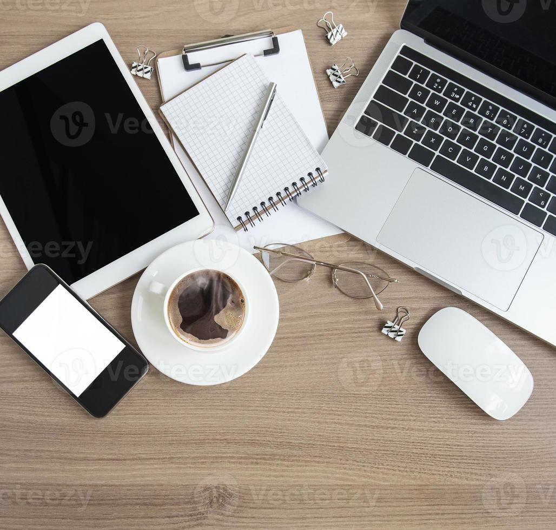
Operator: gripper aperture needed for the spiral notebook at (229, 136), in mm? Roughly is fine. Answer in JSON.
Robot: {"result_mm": 102}
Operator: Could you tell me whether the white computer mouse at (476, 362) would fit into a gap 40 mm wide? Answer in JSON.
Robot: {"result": false}
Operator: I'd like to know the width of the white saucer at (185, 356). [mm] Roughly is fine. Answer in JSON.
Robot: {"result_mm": 135}
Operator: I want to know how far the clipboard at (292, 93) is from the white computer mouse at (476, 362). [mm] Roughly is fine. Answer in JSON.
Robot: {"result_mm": 306}
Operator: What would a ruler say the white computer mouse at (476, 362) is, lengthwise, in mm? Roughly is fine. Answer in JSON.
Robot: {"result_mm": 117}
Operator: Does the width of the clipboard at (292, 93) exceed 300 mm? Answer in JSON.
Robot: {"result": false}
